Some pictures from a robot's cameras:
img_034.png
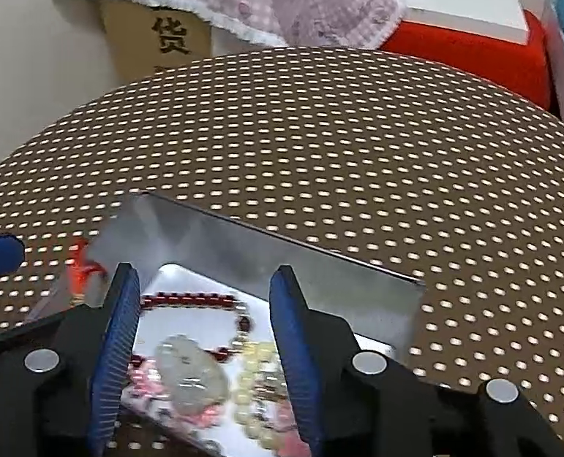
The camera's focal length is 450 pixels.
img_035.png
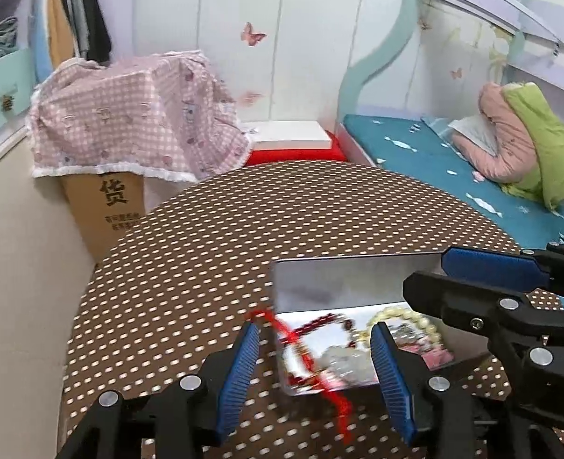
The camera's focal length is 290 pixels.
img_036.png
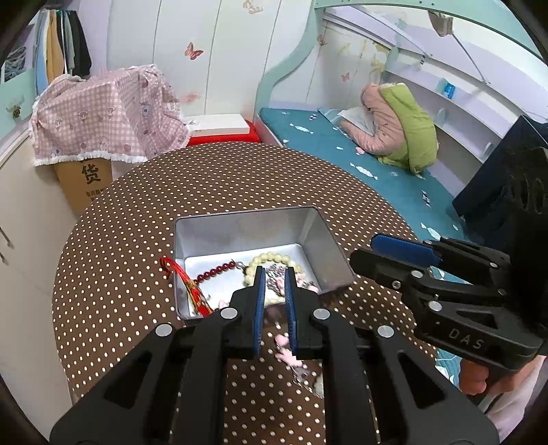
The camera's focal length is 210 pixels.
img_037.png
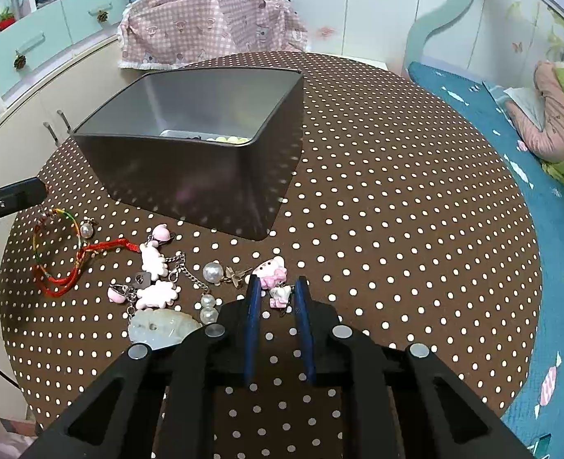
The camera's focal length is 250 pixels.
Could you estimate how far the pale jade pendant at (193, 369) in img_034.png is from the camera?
around 211 millimeters
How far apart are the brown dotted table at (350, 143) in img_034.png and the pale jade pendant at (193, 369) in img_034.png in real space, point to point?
around 201 millimeters
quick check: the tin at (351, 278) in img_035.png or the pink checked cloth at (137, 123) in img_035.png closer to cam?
the tin
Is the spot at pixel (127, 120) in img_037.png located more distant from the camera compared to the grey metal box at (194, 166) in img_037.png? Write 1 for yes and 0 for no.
1
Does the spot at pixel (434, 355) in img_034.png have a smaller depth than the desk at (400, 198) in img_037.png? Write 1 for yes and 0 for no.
0
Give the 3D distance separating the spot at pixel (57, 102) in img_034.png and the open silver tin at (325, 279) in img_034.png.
around 1056 millimeters
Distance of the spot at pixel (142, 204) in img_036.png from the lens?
around 266 millimeters
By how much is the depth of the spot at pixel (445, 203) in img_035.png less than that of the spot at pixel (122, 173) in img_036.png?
333 millimeters
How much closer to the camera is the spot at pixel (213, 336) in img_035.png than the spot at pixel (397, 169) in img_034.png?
92 millimeters
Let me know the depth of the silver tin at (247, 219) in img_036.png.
around 202 millimeters
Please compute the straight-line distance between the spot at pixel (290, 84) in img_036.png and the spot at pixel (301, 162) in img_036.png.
around 1322 millimeters
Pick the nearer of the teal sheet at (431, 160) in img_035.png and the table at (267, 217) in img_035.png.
the table
